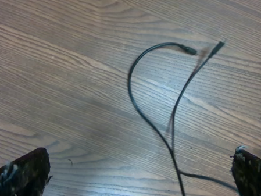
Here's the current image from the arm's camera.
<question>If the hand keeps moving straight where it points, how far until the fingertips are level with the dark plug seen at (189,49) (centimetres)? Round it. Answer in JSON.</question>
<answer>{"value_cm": 30}</answer>
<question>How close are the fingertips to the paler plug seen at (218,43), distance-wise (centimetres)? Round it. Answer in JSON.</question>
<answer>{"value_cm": 34}</answer>
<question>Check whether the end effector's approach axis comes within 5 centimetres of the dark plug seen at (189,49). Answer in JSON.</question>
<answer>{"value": false}</answer>
